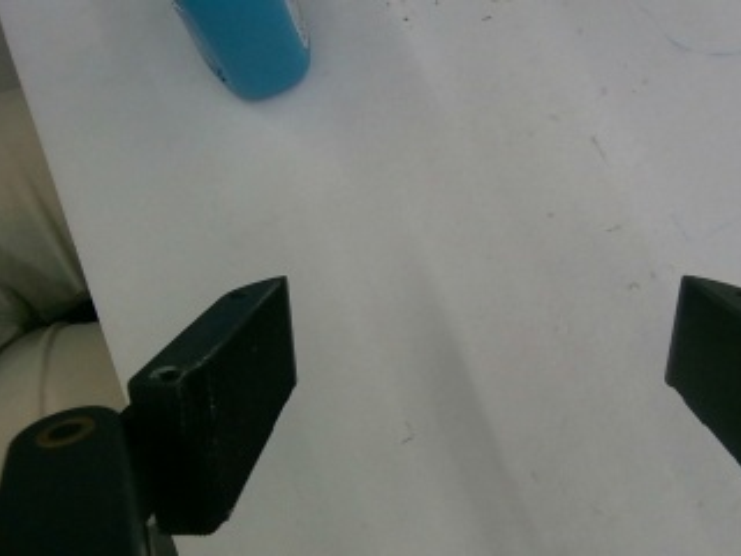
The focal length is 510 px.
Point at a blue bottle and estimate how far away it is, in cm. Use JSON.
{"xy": [248, 31], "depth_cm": 19.6}
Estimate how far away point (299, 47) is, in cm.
22.3
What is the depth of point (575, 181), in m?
0.23
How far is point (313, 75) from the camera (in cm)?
24.8
